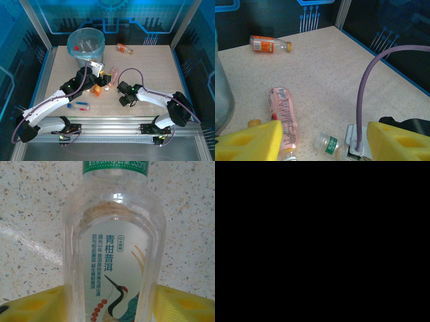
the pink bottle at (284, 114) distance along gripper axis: 18.3 centimetres
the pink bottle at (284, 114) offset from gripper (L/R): 10.1 centimetres left
